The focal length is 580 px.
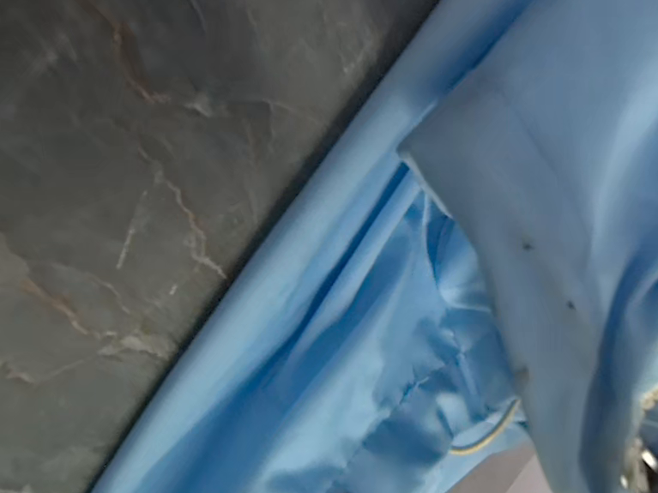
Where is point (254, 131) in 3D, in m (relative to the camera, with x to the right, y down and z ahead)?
(-0.014, -0.023, 0.131)

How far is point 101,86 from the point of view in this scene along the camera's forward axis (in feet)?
0.349

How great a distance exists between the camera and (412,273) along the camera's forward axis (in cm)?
18.6

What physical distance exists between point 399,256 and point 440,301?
0.033 metres

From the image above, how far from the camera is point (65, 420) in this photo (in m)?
0.148

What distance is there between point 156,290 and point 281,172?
0.035 meters

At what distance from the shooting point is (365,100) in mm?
146

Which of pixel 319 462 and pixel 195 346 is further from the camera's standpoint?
pixel 319 462

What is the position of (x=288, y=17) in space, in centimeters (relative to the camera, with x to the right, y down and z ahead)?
(-0.7, -4.3, 11.9)

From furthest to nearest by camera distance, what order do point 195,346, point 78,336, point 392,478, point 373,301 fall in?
point 392,478, point 373,301, point 195,346, point 78,336

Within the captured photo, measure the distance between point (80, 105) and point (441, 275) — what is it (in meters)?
0.121

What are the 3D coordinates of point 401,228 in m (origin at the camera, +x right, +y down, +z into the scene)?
(0.023, -0.005, 0.177)

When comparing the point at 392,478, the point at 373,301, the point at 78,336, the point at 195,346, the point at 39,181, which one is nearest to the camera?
the point at 39,181

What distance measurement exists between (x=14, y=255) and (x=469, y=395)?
0.150 meters

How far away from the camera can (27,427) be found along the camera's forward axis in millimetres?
142

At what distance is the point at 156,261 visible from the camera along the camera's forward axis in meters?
0.137

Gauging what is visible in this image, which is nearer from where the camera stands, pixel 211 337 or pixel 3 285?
pixel 3 285

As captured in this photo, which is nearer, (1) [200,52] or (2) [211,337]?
(1) [200,52]

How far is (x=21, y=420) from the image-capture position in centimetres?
14.0

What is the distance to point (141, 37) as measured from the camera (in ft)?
0.346

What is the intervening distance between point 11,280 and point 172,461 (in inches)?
2.73

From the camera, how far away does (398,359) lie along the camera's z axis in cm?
19.7

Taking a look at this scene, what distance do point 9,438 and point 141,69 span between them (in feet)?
0.253
